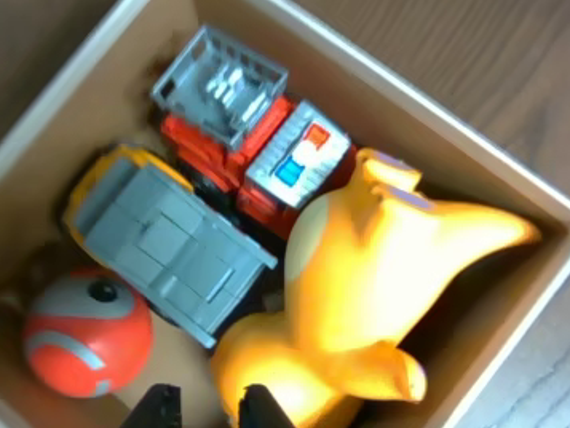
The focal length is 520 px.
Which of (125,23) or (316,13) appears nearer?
(125,23)

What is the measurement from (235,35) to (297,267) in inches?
4.12

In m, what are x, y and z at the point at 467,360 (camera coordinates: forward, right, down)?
(0.201, 0.065, 0.054)

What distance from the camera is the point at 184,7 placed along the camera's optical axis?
0.224m

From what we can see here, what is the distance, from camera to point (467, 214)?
21.4 centimetres

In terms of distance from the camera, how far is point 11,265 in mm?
239

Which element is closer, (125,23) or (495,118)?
(125,23)

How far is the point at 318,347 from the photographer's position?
208 millimetres

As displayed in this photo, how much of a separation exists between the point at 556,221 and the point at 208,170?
14.0 centimetres

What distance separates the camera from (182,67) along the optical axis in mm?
214

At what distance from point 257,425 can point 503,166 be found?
16.3cm

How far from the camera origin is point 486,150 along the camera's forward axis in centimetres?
20.5

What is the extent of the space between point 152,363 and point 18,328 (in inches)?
2.82

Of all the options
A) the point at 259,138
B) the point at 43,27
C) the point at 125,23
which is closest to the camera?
the point at 125,23

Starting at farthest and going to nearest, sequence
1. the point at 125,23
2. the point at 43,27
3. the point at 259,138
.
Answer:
the point at 43,27 → the point at 259,138 → the point at 125,23

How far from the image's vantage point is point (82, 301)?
209mm

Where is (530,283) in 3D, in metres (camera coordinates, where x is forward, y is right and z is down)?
(0.205, 0.088, 0.026)

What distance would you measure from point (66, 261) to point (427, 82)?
22.2cm

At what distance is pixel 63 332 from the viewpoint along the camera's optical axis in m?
0.202

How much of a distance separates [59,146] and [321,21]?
0.169 meters

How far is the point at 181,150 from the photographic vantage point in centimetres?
23.5

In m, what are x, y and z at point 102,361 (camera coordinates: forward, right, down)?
(0.206, -0.076, 0.062)

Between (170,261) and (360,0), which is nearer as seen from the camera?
(170,261)
